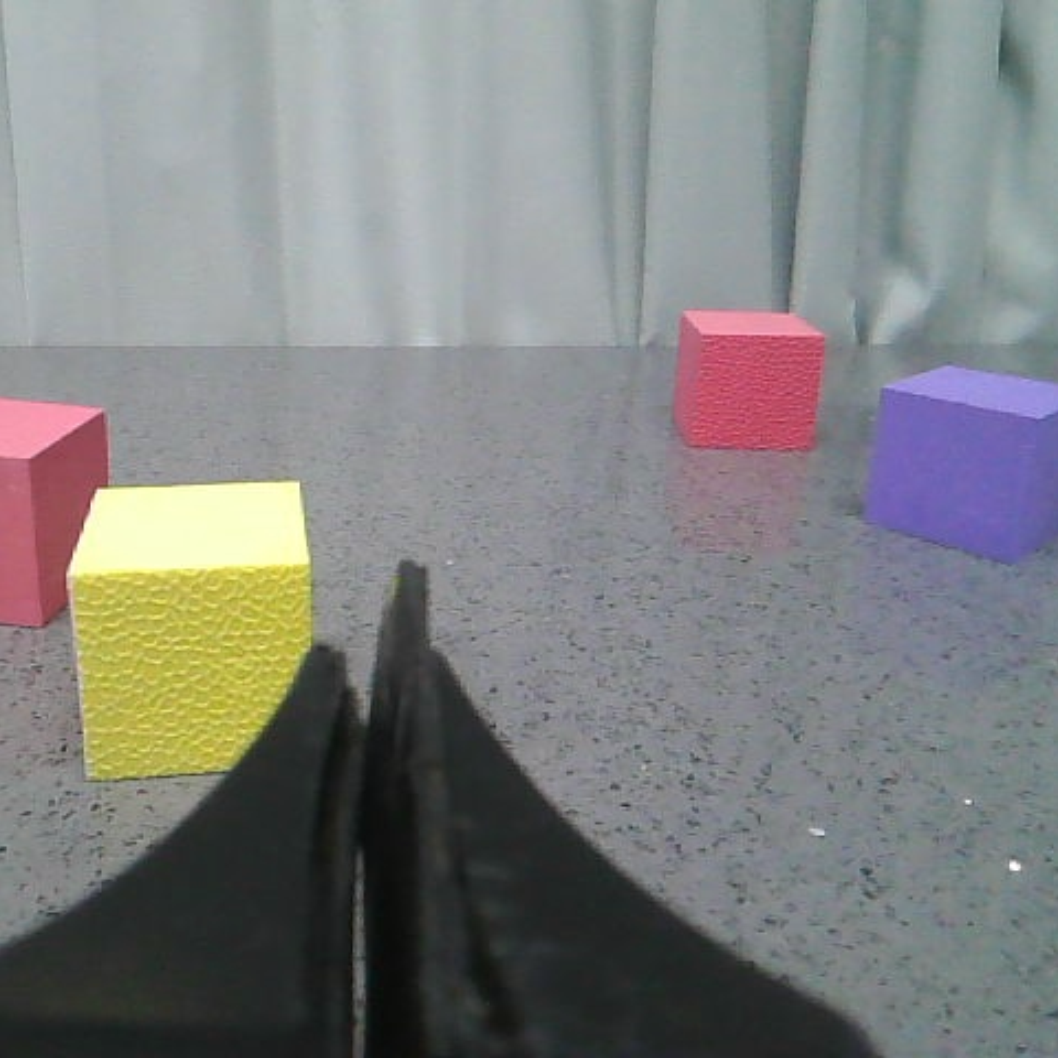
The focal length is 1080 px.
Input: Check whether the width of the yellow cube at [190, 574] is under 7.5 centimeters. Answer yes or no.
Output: Yes.
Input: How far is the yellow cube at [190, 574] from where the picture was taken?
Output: 269 millimeters.
